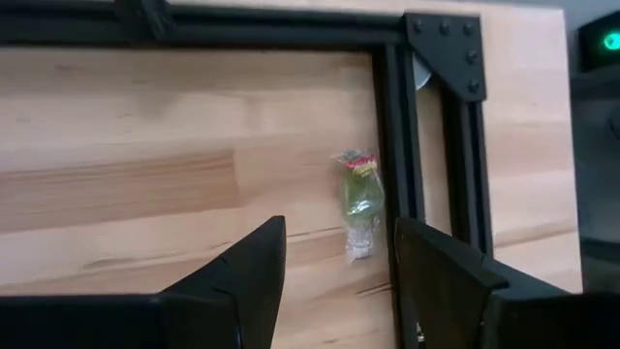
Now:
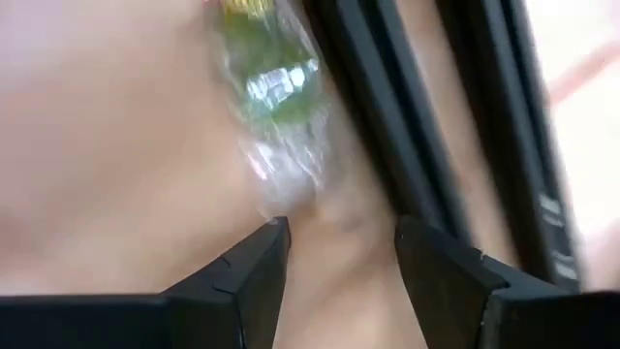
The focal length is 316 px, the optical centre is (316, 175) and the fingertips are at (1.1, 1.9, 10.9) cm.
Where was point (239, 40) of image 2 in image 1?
[352, 184]
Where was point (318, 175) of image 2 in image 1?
[370, 245]
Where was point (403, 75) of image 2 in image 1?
[416, 204]
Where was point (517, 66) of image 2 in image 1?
[477, 212]
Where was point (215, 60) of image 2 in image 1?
[338, 189]
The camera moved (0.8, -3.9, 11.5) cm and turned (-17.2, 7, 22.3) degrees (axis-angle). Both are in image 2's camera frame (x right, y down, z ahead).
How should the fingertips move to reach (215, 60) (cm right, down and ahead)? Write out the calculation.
Same point in image 1: (338, 189)
Lens distortion: small
Without the rotation = (338, 189) rotated by (17.2, -7, -22.3) degrees = (285, 92)
Disparity in x = 285 - 215 = 70 px
Pixels from centre = 285 - 316 = -31 px
Depth = (focal length * move right - pixels from centre * move ahead) / disparity = (316 * 0.8 - (-31) * 11.5) / 70 = (252.8 - (-356.5)) / 70 = 609.3 / 70 = 8.7 cm
Right of the camera = (x - centre x) * depth / focal length = (215 - 316) * 8.7 / 316 = -2.8 cm
Down from the camera = (y - centre y) * depth / focal length = (60 - 175) * 8.7 / 316 = -3.2 cm
Offset = (right, down, depth) - fingertips = (-2.8, -3.2, 8.7) - (1.1, 1.9, 10.9) = (-3.9, -5.1, -2.2) cm
Would the fingertips close on that exact spot? no
